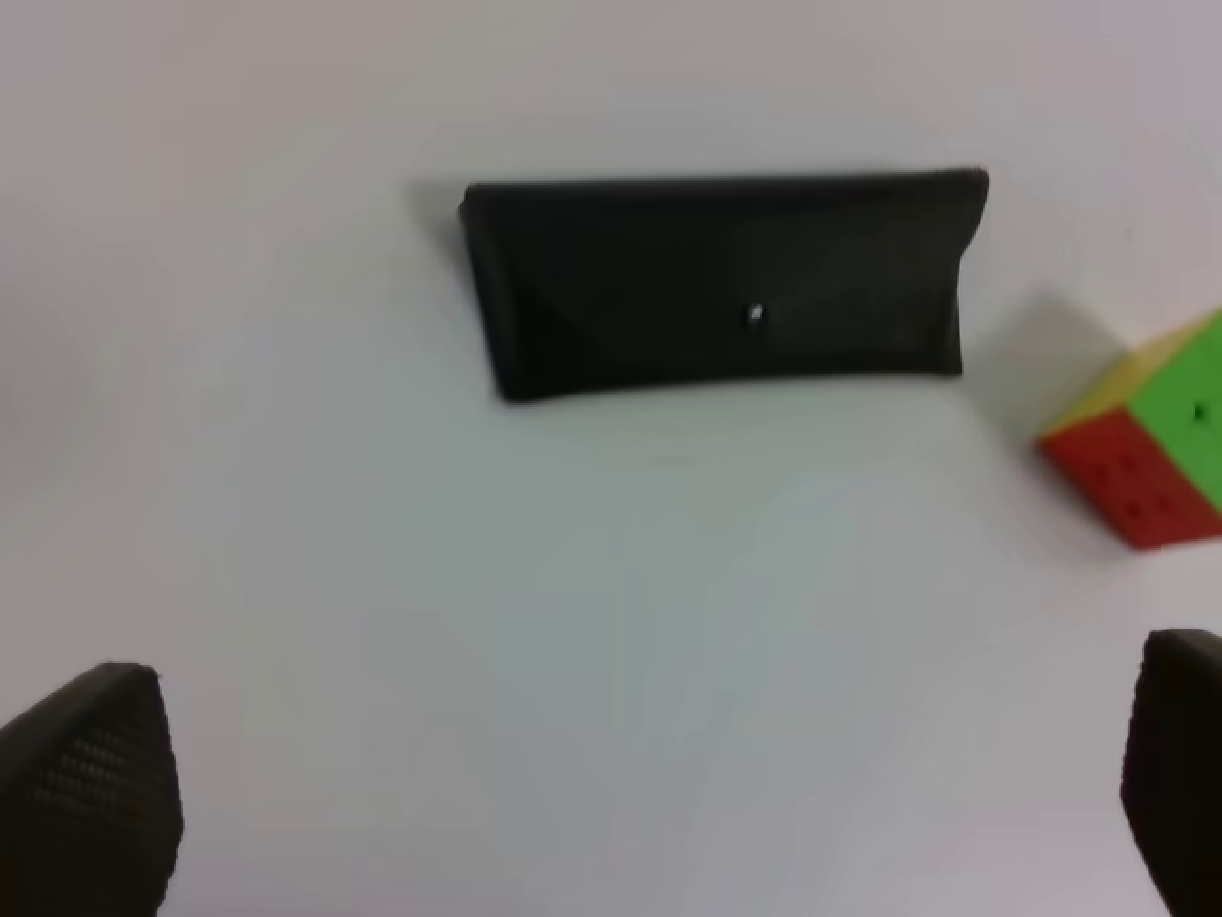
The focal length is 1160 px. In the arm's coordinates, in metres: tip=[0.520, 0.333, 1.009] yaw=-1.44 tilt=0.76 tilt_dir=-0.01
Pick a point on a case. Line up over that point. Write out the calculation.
Case: at (722, 279)
Spot straight below the gripper: (532, 826)
Offset right in the picture ≈ 0.060 m
Offset up in the picture ≈ 0.163 m
Picture right, in the arm's axes = (cos(yaw), sin(yaw)) = (cos(-1.44), sin(-1.44)) = (0.130, -0.991)
Picture up, in the arm's axes = (-sin(yaw), cos(yaw)) = (0.991, 0.130)
Move = offset right * picture right + offset up * picture up = 0.060 * (0.130, -0.991) + 0.163 * (0.991, 0.130) = (0.169, -0.038) m
Goal = tip + move = (0.520, 0.333) + (0.169, -0.038) = (0.689, 0.295) m
Length of the move = sqrt(0.169^2 + (-0.038)^2) = 0.173 m
Already lined up (within 0.02 m)? 0.173 >= 0.02, so no
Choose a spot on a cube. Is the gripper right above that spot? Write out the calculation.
Cube: at (1146, 444)
Spot straight below the gripper: (532, 826)
Offset right in the picture ≈ 0.183 m
Offset up in the picture ≈ 0.103 m
Picture right, in the arm's axes = (cos(yaw), sin(yaw)) = (cos(-1.44), sin(-1.44)) = (0.130, -0.991)
Picture up, in the arm's axes = (-sin(yaw), cos(yaw)) = (0.991, 0.130)
Move = offset right * picture right + offset up * picture up = 0.183 * (0.130, -0.991) + 0.103 * (0.991, 0.130) = (0.126, -0.168) m
Goal = tip + move = (0.520, 0.333) + (0.126, -0.168) = (0.646, 0.165) m
Length of the move = sqrt(0.126^2 + (-0.168)^2) = 0.210 m
Lined up (within 0.02 m)? 0.210 >= 0.02, so no
